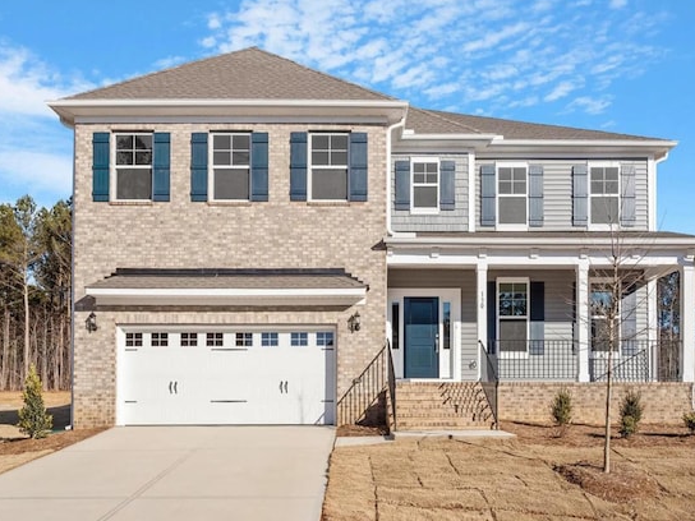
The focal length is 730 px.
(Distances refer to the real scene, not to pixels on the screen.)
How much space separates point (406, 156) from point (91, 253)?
8046 millimetres

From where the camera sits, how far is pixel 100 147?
652 inches

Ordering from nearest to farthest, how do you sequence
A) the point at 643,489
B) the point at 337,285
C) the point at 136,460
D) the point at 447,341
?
1. the point at 643,489
2. the point at 136,460
3. the point at 337,285
4. the point at 447,341

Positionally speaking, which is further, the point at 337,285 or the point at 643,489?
the point at 337,285

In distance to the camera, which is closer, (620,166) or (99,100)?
(99,100)

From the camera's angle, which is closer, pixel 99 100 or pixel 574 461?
pixel 574 461

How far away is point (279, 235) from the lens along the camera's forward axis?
54.2 feet

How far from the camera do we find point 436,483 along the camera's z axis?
1062cm

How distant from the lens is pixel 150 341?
16.4 metres

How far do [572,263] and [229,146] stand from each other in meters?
8.38

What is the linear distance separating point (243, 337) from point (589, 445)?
24.8ft

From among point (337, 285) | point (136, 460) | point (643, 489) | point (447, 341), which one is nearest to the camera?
point (643, 489)

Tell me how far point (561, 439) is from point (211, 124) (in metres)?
10.0

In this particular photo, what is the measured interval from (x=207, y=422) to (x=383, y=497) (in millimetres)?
7233

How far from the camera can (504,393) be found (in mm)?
16060

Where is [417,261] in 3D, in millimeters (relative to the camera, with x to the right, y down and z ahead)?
(1597, 14, 16771)

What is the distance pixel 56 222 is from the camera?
33679 millimetres

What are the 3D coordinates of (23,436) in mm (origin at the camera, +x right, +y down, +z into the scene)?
(-7233, 3924, 16494)

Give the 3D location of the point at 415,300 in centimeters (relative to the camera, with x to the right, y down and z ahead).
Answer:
(178, 104, 1900)

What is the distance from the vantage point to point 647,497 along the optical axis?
10.2m

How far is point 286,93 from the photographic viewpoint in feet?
54.8

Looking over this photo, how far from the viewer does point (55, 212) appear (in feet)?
113

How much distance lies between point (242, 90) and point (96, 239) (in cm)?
471
